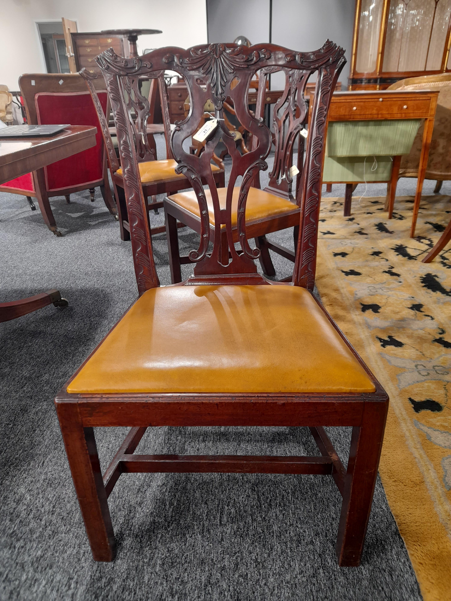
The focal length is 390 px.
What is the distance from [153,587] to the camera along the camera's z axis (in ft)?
2.58

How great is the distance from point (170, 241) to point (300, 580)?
1.36m

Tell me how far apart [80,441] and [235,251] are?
579mm

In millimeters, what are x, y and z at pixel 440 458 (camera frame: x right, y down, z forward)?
(583, 429, 1056)

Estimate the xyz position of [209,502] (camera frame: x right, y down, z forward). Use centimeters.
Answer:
(-4, 50, 95)

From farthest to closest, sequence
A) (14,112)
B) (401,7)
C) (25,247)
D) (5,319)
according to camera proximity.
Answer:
(14,112)
(401,7)
(25,247)
(5,319)

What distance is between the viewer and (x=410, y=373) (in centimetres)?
138

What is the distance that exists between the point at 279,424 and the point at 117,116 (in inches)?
29.6

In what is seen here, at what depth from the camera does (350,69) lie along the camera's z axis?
5.84m

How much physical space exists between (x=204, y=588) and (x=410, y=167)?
299cm

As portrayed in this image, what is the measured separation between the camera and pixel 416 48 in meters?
5.21

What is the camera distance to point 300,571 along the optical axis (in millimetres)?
807

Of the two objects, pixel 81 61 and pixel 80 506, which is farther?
pixel 81 61

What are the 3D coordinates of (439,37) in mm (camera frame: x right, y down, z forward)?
(2822, -3468, 5125)

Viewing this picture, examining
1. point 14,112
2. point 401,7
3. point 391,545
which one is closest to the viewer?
point 391,545

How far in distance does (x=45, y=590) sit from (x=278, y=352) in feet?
2.21

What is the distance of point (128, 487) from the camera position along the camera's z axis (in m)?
1.00

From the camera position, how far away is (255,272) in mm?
1033

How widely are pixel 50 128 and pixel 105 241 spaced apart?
1231mm

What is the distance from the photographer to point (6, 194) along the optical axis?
399 centimetres

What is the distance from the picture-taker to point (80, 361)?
1492 mm

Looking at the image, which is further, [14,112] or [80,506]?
[14,112]

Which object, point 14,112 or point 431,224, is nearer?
point 431,224
